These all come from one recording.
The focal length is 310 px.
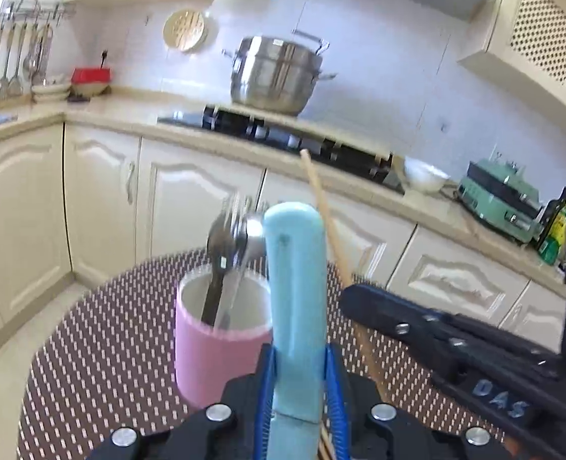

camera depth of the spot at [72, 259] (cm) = 113
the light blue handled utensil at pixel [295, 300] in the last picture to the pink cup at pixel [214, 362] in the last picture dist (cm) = 14
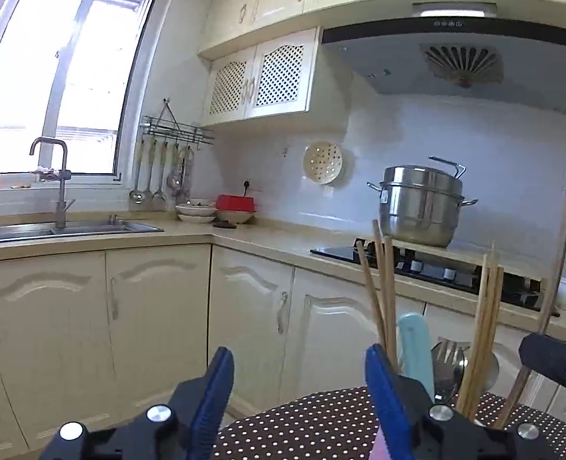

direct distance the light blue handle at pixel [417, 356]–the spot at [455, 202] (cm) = 84
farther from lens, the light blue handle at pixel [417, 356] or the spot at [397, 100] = spot at [397, 100]
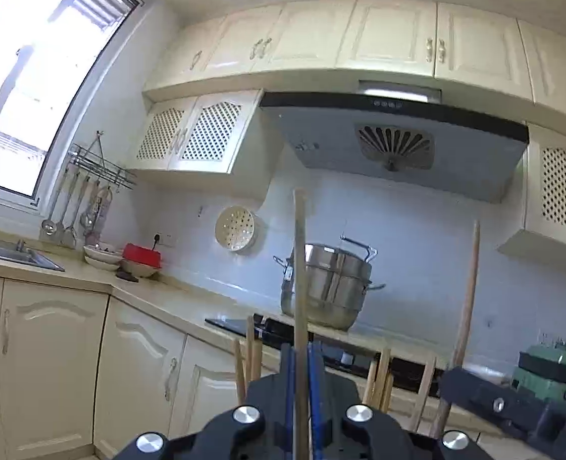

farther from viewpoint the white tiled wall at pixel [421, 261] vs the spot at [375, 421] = white tiled wall at pixel [421, 261]
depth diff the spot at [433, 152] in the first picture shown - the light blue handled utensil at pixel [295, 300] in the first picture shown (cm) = 104
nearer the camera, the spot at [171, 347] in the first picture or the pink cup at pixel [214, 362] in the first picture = pink cup at pixel [214, 362] in the first picture
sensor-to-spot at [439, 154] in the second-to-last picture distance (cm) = 115
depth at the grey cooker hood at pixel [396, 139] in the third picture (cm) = 101
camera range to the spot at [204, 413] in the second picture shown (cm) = 7
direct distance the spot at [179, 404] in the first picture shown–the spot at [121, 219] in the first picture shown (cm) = 89
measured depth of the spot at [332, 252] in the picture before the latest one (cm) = 97
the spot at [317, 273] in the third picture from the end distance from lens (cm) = 10
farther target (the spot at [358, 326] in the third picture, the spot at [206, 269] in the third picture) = spot at [206, 269] in the third picture
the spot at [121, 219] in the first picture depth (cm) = 96
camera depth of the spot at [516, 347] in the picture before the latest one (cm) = 52
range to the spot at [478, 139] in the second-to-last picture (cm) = 104
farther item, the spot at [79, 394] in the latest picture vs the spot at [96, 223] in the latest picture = spot at [96, 223] in the latest picture
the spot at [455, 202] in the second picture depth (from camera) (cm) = 88
